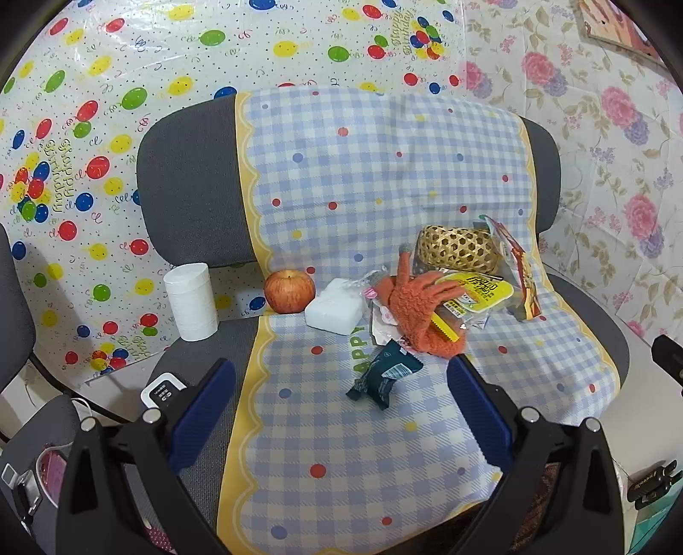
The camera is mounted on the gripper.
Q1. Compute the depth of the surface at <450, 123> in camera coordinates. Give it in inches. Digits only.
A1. 14.9

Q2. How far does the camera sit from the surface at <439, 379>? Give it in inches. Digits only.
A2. 11.1

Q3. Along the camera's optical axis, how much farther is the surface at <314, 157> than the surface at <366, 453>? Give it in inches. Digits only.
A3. 4.9

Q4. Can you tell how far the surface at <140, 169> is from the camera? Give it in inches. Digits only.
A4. 11.8

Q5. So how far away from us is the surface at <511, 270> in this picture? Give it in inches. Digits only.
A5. 14.7

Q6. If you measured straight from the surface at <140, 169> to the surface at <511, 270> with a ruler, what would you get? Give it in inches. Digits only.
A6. 25.0

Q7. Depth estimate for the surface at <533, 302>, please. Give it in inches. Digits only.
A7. 14.2

